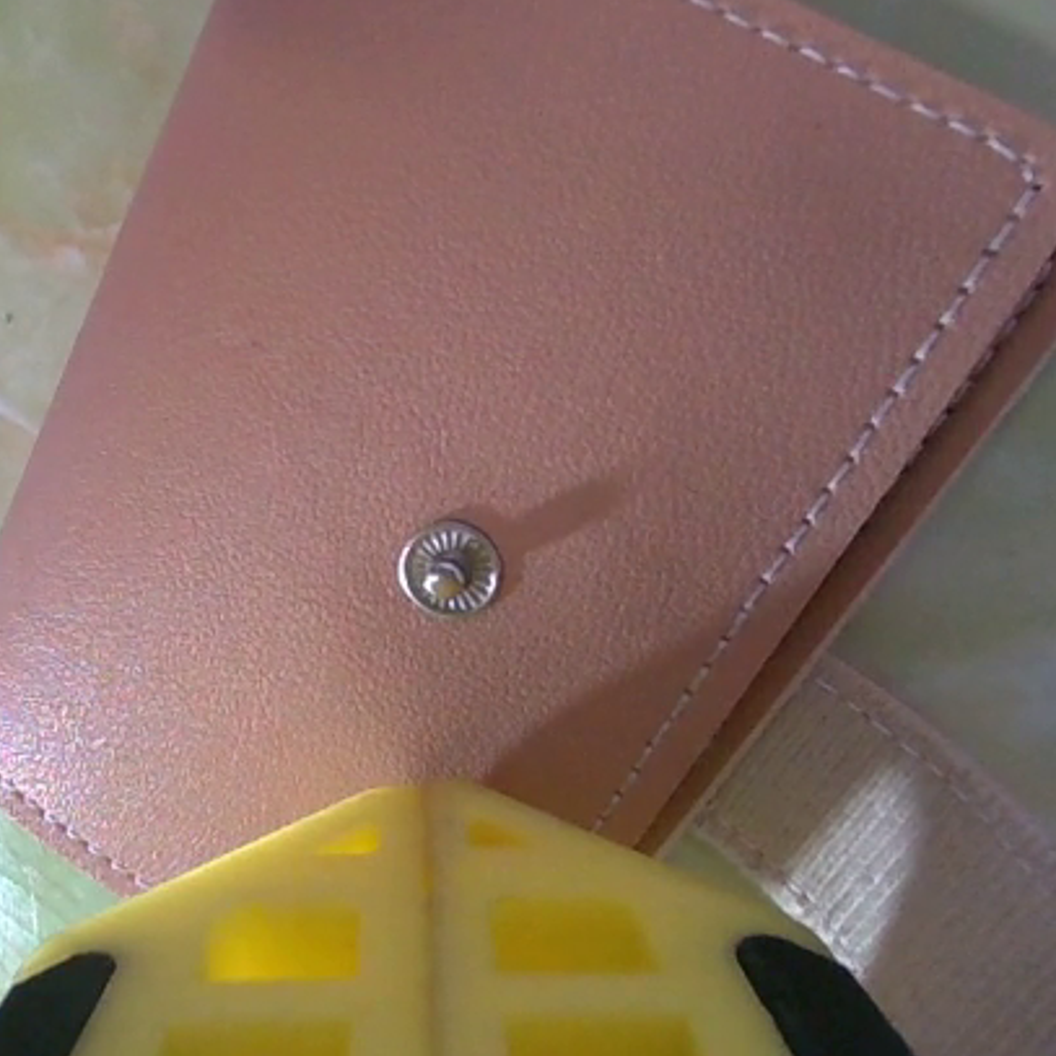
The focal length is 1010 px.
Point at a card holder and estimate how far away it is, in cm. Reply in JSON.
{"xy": [543, 240], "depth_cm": 8.4}
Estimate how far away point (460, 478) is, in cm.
8.9
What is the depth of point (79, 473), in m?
0.104
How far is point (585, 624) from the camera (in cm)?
8.7
